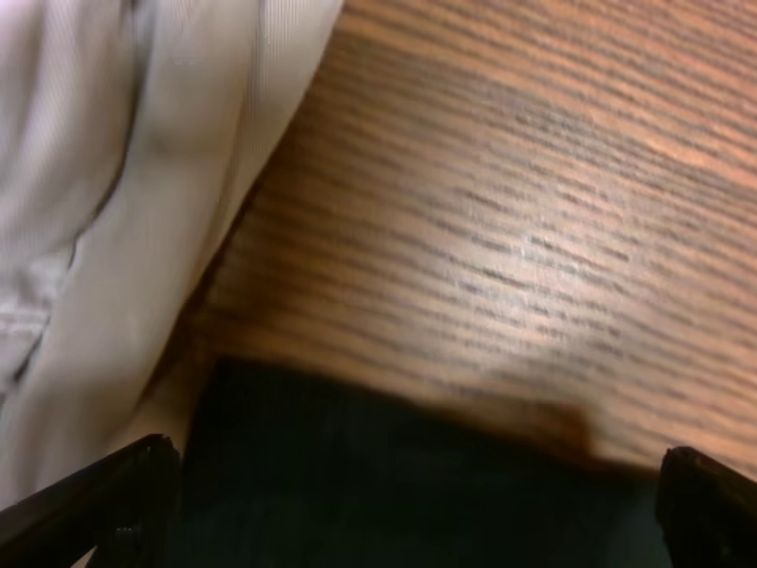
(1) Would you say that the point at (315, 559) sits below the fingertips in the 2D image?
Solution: yes
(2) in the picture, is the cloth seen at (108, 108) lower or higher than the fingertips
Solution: higher
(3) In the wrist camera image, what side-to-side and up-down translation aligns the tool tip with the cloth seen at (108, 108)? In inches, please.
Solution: left by 1.7, up by 2.5
